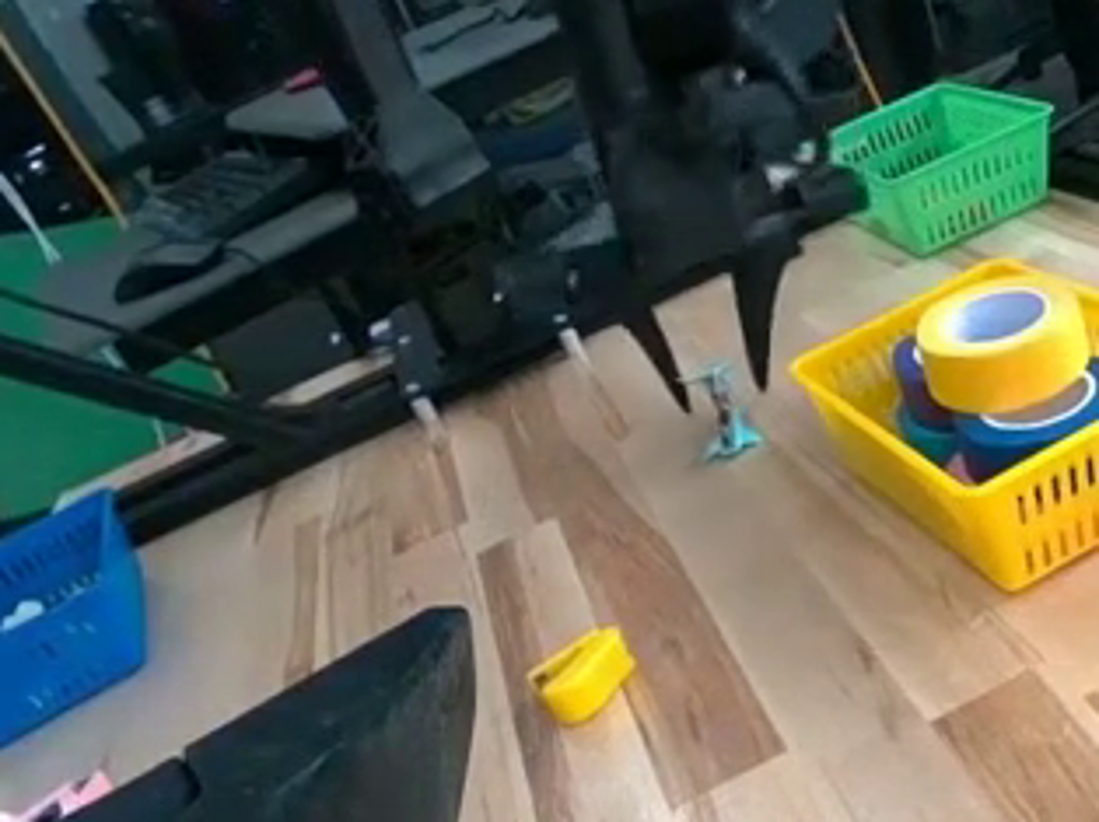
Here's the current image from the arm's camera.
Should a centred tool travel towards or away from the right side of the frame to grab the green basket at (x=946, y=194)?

towards

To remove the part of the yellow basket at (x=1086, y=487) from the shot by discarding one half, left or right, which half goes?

right

